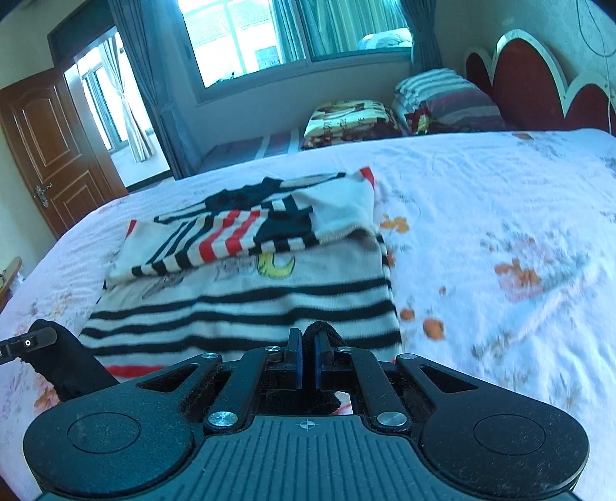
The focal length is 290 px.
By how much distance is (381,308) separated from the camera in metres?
0.265

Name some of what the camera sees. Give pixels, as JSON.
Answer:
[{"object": "wooden door", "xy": [50, 150]}]

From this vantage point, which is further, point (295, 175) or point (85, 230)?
point (85, 230)

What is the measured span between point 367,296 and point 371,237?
87 millimetres

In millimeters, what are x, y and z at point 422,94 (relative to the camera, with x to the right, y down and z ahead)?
(625, -925, 1259)

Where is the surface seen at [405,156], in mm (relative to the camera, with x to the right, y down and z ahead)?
(199, -222, 531)

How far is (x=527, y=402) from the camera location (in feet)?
0.168

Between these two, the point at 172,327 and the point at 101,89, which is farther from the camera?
the point at 101,89

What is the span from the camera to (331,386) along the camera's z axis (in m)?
0.091

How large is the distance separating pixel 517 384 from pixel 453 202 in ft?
0.938

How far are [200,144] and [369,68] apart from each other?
1356 millimetres

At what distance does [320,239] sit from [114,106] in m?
4.359

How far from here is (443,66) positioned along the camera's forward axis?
58.59 inches

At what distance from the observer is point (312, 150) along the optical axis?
664 millimetres

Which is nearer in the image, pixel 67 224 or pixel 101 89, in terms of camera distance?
pixel 67 224

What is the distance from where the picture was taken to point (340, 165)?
550mm

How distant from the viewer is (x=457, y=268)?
29.0cm

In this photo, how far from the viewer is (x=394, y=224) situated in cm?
37.1
